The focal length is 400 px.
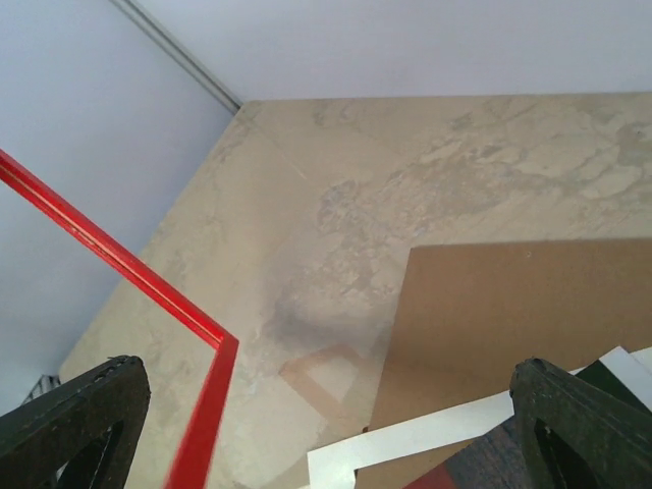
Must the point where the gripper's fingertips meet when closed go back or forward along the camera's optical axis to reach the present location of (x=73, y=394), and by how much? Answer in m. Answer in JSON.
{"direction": "back", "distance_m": 0.022}

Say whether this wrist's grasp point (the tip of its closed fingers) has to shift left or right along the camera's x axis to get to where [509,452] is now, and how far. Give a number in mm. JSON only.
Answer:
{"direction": "right", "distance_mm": 127}

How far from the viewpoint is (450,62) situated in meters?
0.451

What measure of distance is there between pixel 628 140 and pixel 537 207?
0.294ft

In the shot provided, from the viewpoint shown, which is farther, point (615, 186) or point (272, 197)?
point (272, 197)

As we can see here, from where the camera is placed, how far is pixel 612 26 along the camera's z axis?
12.53 inches

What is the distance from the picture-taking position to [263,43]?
0.640 meters

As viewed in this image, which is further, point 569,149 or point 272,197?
point 272,197

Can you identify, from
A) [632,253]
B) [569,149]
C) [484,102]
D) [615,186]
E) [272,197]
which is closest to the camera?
[632,253]

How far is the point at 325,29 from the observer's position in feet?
1.710

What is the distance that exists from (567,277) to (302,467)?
286 mm

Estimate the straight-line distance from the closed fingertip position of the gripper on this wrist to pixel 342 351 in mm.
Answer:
322

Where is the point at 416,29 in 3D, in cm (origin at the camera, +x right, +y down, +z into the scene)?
(9.9, -23.4, 43.5)

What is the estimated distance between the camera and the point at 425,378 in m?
0.338

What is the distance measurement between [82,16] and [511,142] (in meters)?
0.789

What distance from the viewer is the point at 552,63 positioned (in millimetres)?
377

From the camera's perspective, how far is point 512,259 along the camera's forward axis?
1.130ft

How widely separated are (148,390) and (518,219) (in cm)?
34.6

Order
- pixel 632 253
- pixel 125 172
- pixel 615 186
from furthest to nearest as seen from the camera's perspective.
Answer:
pixel 125 172 → pixel 615 186 → pixel 632 253

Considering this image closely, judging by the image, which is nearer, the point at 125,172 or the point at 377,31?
the point at 377,31

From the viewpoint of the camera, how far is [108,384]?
0.270ft

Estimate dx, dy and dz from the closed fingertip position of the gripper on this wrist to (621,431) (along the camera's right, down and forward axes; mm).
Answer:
(47, -3, -33)

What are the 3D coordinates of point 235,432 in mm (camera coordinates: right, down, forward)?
(-101, 211, 441)

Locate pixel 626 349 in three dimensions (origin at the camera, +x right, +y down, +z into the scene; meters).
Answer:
(0.201, 0.072, 0.265)

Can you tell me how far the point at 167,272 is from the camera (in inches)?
28.77

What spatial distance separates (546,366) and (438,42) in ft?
1.415
